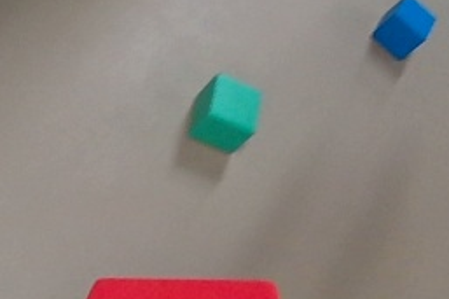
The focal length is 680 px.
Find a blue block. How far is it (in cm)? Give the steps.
Position in the image: (406, 27)
Edge pixels: (385, 47), (425, 8)
Span in the image = sqrt((425 - 385)^2 + (47 - 8)^2) = 56 px
True span: about 6.7 cm
Depth = focal length * true span / span in the image = 680 * 6.7 / 56 = 81.4 cm
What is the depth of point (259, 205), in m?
0.668
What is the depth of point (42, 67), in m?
0.619
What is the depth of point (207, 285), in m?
0.175
